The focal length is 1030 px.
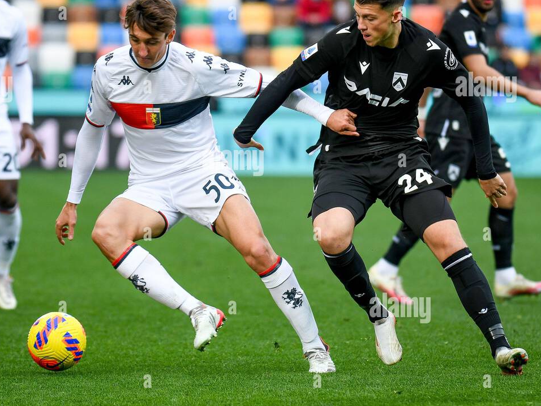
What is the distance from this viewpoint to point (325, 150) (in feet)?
18.9

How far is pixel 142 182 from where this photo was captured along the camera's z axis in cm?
584

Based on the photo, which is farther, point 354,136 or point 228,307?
point 228,307

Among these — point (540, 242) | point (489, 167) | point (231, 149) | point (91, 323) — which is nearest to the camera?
point (489, 167)

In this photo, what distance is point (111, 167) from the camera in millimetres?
16505

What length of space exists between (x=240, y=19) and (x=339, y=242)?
53.4 feet

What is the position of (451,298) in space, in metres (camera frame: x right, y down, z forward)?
(1.39, 0.74, 7.99)

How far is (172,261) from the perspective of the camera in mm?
9561

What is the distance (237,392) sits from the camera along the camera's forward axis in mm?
5032

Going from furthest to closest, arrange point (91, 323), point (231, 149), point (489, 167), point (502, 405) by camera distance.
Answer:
point (231, 149) > point (91, 323) > point (489, 167) > point (502, 405)

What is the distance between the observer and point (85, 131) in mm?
5722

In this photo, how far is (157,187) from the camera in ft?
19.0

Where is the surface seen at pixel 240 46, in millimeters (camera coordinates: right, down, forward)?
(-586, -3094, 20260)

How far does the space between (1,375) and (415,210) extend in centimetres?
238

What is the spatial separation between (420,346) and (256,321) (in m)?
1.32

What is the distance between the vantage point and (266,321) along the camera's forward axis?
7.11 metres

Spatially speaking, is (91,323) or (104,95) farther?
(91,323)

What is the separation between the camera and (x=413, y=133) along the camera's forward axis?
5.68 metres

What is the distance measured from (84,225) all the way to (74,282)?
319 cm

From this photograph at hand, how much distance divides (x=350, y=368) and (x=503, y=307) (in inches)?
93.5

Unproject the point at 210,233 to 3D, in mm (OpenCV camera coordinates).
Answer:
(-678, 337, 11560)

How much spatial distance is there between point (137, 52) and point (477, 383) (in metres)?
2.43

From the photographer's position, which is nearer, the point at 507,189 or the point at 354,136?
the point at 354,136
